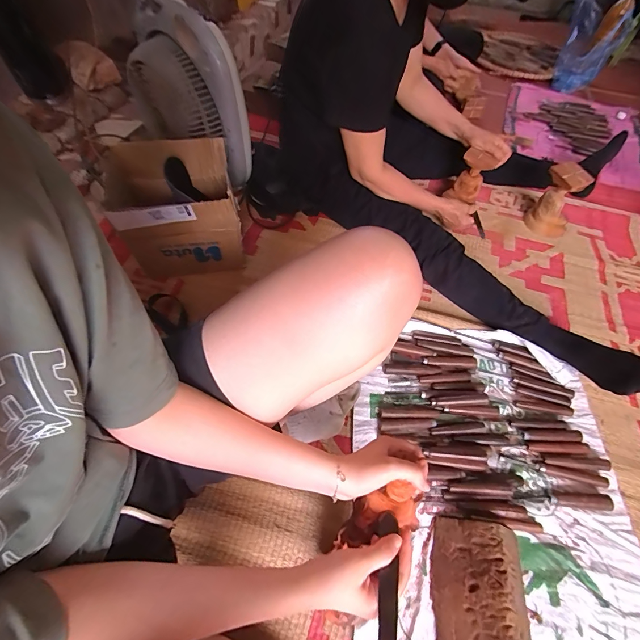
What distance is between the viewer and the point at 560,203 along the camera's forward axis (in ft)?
2.949

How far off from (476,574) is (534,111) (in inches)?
64.47

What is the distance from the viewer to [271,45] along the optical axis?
1350 millimetres

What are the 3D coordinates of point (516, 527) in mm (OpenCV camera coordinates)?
(320, 340, 556)

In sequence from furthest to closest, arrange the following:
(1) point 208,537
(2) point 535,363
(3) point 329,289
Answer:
(2) point 535,363 > (1) point 208,537 > (3) point 329,289

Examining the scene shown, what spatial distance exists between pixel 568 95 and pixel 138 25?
1604 millimetres

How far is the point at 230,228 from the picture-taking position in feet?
2.302

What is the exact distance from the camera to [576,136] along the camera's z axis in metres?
1.289

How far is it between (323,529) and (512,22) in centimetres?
251.7

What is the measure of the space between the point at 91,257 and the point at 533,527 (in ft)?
2.356

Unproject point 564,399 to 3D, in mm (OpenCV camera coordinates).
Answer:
(496, 160, 689)

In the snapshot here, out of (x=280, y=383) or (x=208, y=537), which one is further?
(x=208, y=537)

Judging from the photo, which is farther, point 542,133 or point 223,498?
point 542,133

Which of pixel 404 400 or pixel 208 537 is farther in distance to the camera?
pixel 404 400

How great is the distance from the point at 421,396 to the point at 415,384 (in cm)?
2.6

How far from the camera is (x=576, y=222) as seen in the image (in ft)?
3.420

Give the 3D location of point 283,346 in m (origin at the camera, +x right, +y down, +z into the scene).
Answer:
(-0.037, 0.027, 0.342)

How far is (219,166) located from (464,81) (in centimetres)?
104.5

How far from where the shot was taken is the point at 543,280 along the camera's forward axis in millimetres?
890

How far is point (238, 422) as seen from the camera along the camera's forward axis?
37.2 cm

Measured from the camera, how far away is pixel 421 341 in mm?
751

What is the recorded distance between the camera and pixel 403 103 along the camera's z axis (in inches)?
36.34

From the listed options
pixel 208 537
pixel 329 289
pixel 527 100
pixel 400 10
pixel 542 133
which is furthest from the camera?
pixel 527 100
